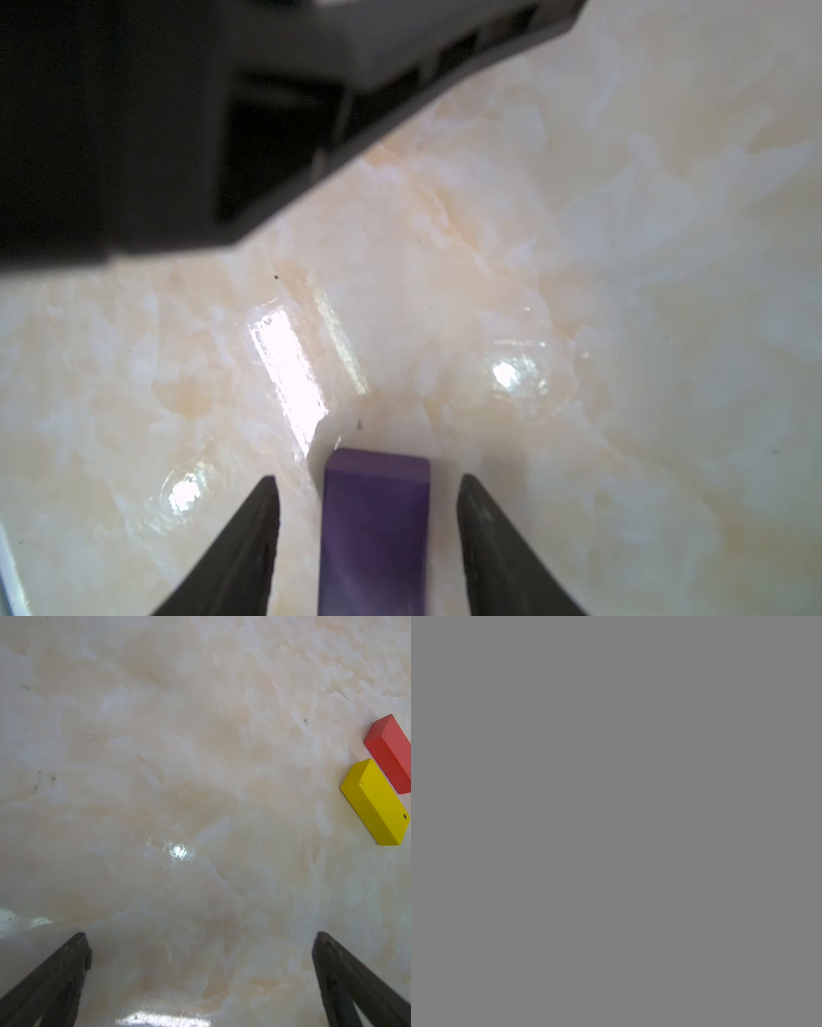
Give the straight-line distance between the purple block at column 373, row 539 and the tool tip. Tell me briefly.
It measures 0.009 m.
